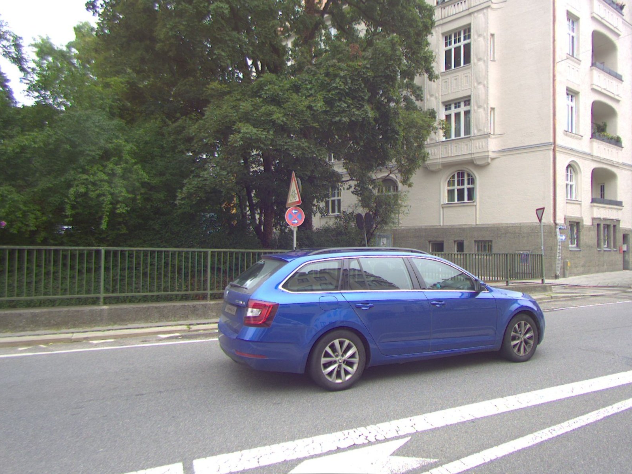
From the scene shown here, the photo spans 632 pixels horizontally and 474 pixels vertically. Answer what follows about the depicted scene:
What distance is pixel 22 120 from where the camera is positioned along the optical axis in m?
12.2

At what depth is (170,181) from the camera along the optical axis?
44.2ft

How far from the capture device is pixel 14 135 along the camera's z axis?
10779mm

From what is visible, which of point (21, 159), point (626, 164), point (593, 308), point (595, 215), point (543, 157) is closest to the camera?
point (593, 308)

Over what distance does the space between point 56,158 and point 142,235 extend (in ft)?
10.4

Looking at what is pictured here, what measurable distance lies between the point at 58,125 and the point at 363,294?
34.0 feet

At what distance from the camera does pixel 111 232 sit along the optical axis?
12.2 meters

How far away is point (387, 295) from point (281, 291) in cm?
122

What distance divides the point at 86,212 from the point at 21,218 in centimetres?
153

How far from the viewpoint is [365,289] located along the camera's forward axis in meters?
4.32

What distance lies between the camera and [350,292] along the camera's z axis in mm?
4142

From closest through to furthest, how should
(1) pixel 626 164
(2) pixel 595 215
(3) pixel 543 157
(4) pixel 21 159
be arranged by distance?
(4) pixel 21 159 < (3) pixel 543 157 < (2) pixel 595 215 < (1) pixel 626 164

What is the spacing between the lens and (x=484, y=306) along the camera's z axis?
15.9ft

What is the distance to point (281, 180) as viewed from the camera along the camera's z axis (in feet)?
47.5

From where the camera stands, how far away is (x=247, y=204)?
17.3 metres

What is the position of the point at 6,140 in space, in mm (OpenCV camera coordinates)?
(-8024, -2407, 10413)

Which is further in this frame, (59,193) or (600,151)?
(600,151)

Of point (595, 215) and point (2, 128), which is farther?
point (595, 215)

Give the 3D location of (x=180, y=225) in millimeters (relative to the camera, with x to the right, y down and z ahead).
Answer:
(-4606, -359, 13434)

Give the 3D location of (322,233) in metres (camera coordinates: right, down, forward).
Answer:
(0.31, -0.17, 18.66)

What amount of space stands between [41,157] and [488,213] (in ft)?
66.5

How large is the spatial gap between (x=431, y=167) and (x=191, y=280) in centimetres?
1606

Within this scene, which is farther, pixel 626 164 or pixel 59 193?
pixel 626 164
